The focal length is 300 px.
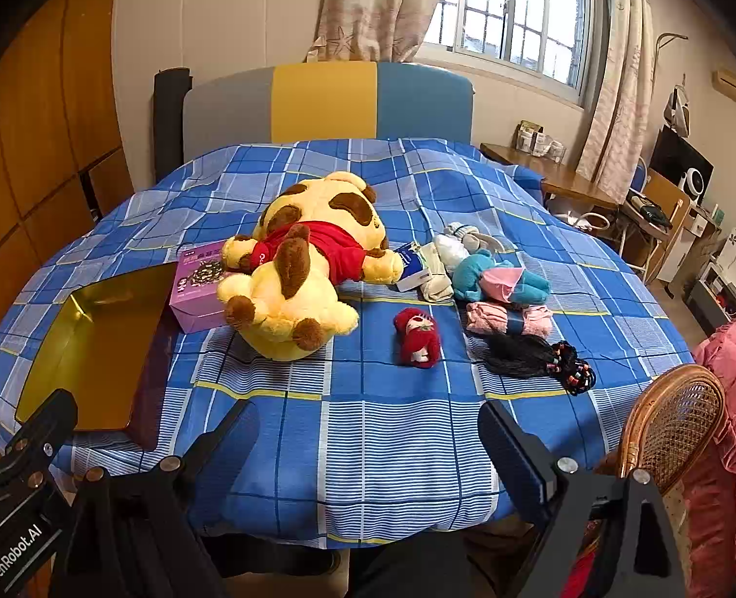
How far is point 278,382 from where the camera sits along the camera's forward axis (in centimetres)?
30.3

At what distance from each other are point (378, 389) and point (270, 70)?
1.138 meters

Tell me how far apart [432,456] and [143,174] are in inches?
67.88

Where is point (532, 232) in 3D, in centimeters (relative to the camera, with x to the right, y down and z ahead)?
(38.2, -15.9, 60.9)

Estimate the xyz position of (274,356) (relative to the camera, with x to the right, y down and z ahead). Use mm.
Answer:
(-100, 61, 304)

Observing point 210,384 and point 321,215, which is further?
point 321,215

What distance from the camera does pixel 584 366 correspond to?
303mm

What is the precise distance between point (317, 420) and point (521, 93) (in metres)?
1.642

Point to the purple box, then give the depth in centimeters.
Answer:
[199, 293], 32.2 centimeters

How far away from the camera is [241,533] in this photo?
0.673 ft

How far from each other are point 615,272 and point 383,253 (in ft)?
2.066

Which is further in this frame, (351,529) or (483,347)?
(483,347)

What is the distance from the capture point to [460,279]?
0.411 m

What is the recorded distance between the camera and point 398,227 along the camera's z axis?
569 millimetres

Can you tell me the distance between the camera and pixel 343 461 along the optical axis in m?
0.244

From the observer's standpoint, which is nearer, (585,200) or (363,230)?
(363,230)

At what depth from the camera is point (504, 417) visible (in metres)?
0.088

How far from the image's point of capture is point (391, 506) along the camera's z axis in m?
0.220
